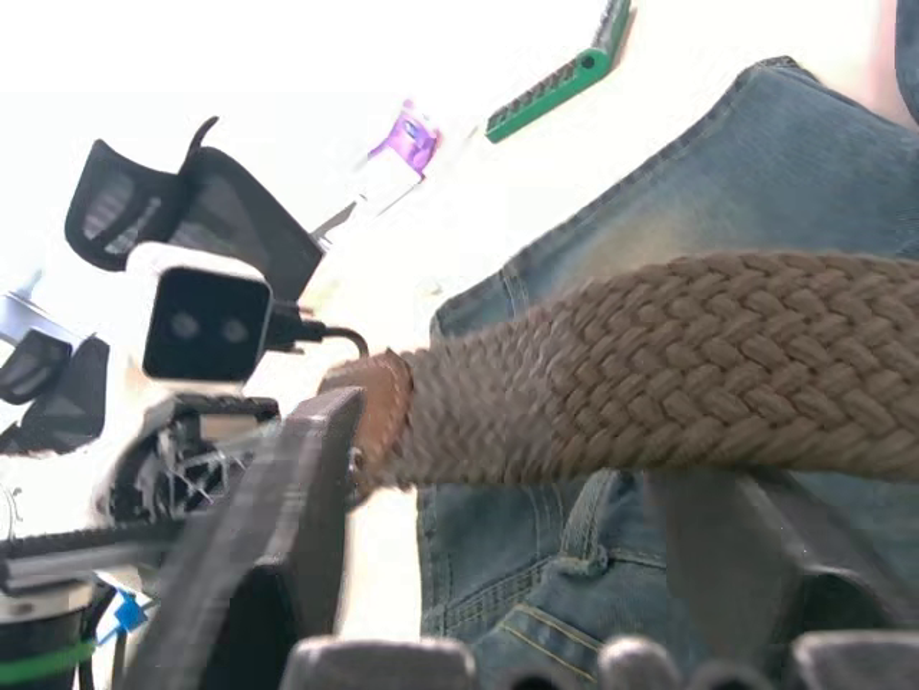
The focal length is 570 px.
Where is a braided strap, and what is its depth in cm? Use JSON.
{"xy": [677, 360], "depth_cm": 7.7}
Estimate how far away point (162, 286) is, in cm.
18.8
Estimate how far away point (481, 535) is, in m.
0.24
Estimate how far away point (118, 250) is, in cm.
101.7
